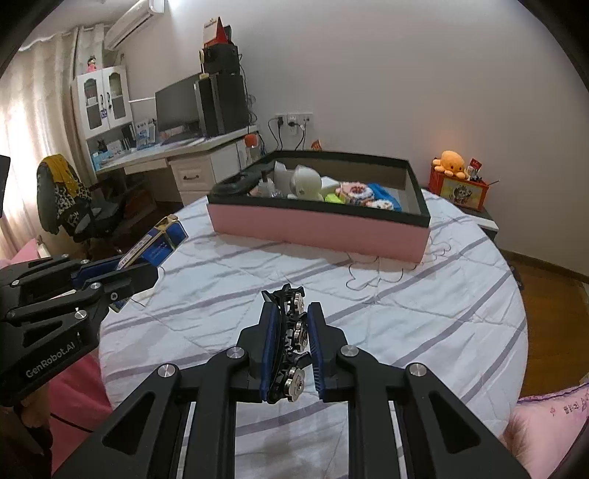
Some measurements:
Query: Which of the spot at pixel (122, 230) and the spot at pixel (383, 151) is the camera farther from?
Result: The spot at pixel (122, 230)
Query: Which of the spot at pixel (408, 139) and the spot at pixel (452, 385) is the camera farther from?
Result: The spot at pixel (408, 139)
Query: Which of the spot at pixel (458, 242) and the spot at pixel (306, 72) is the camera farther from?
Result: The spot at pixel (306, 72)
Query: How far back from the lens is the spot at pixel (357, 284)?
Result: 0.218 m
